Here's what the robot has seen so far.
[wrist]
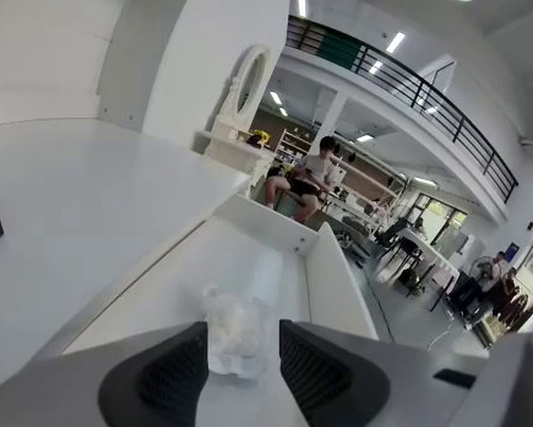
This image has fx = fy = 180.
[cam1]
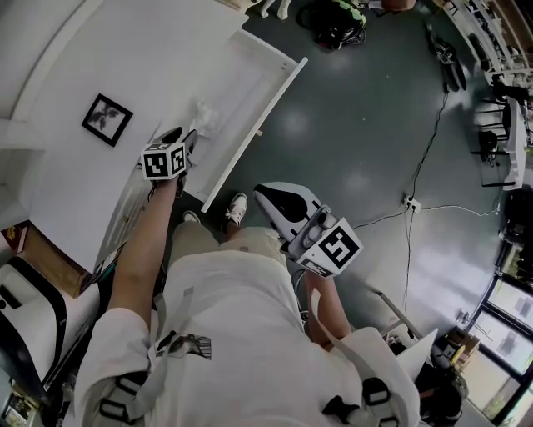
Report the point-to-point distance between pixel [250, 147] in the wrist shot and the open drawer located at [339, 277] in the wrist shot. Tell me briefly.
Straight line: 121.6 cm.
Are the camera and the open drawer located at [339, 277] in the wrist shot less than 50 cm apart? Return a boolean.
True
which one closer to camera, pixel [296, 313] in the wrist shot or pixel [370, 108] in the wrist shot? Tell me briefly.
Pixel [296, 313] in the wrist shot, it seems.
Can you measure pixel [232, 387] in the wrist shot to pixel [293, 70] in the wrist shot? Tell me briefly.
About 450.9 cm apart.
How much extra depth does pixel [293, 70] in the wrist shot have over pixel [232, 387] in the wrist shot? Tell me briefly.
320.8 cm more distance.
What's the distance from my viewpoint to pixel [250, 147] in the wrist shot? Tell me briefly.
Around 133.9 cm.
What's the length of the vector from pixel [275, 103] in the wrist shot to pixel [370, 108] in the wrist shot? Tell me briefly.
Somewhere around 287.1 cm.
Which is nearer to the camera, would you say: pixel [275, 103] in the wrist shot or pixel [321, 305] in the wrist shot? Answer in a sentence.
I'd say pixel [321, 305] in the wrist shot.
